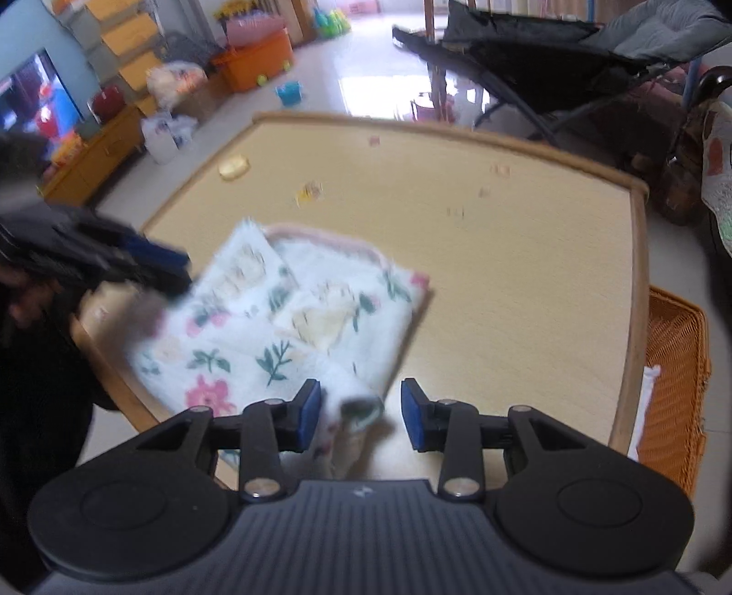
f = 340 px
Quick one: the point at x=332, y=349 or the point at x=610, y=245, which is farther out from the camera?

I think the point at x=610, y=245.

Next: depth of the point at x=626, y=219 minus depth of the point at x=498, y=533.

Around 7.3 inches deeper.

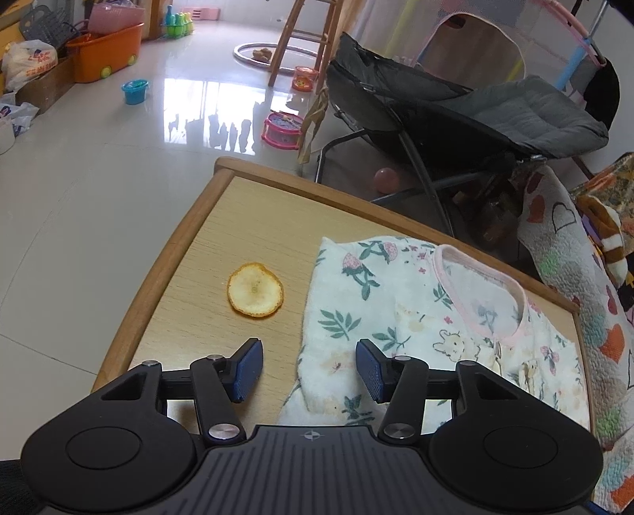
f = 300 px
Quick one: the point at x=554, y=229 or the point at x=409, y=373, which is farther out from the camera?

I think the point at x=554, y=229.

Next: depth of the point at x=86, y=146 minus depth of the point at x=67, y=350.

Around 14.2 inches deeper.

